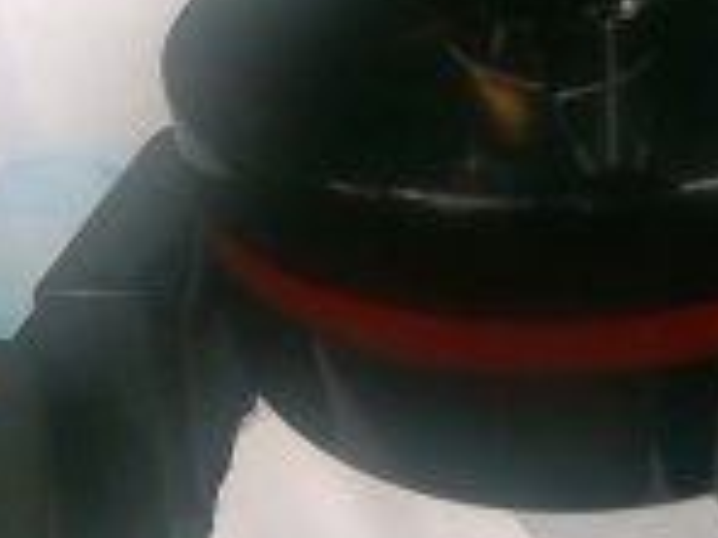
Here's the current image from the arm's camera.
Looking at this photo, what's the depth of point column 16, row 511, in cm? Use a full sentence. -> Measured from the camera, point column 16, row 511 is 5.8 cm away.
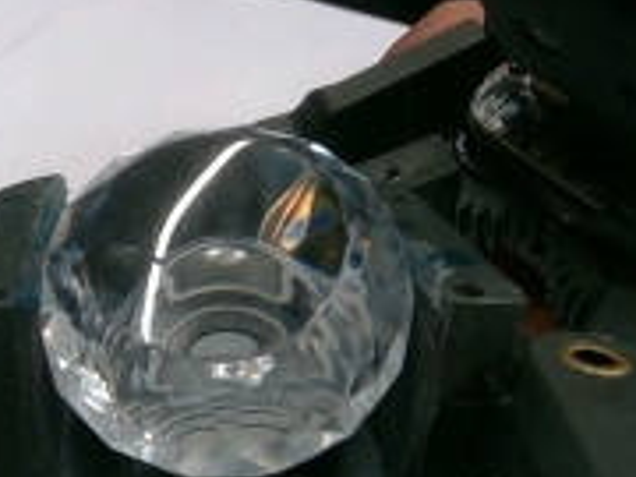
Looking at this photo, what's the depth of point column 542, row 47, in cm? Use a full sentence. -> Measured from the camera, point column 542, row 47 is 12.2 cm away.
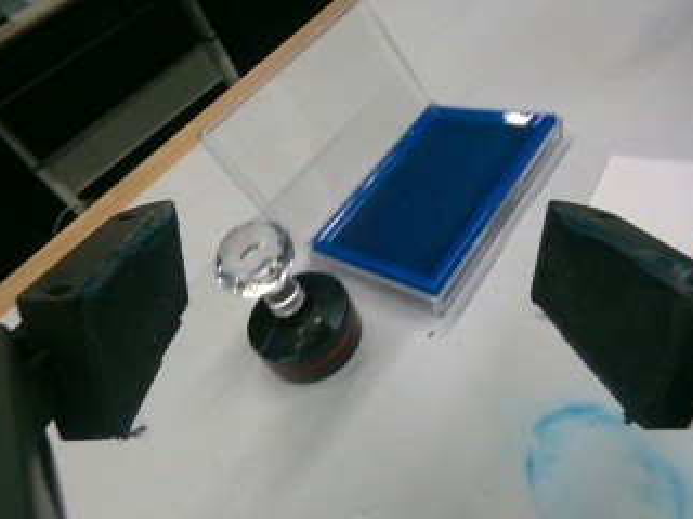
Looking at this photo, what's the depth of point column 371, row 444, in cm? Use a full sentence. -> Measured from the camera, point column 371, row 444 is 19.2 cm away.
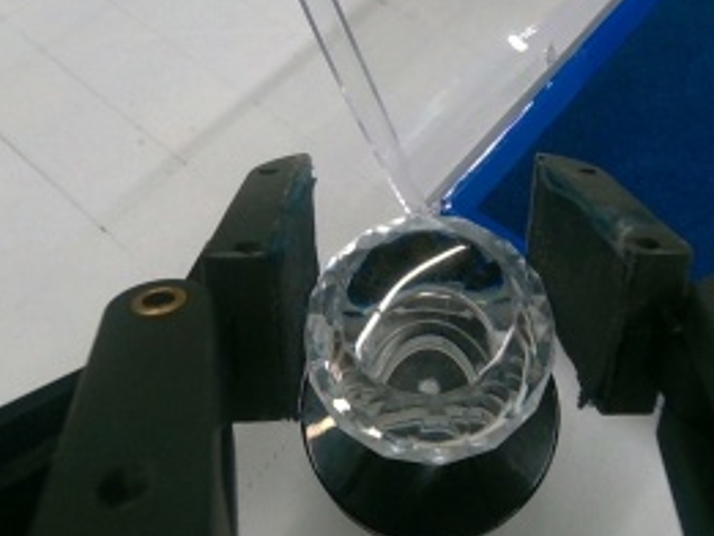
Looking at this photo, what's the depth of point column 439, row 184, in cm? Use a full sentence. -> Measured from the camera, point column 439, row 184 is 15.3 cm away.
